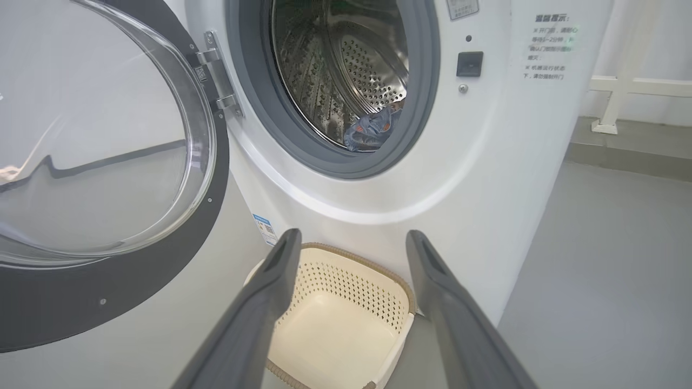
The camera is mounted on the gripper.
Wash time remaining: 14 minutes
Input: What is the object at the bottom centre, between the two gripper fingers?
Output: It is a cream plastic basket with small holes in its sides.
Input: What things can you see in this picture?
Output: Washing machine, open door, blue cloth, cream basket, gripper fingers, white railing, grey floor
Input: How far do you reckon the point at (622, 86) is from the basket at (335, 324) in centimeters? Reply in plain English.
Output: Estimated: 101.1 cm.
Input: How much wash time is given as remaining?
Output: The wash time remaining is 14 minutes.
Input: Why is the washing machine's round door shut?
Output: The round door isn't shut; it is swung wide open.
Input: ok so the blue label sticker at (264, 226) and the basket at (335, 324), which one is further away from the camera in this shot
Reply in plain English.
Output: I'd go with the blue label sticker.
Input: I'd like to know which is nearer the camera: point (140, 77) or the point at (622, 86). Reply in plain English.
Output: The nearer one is point (140, 77).
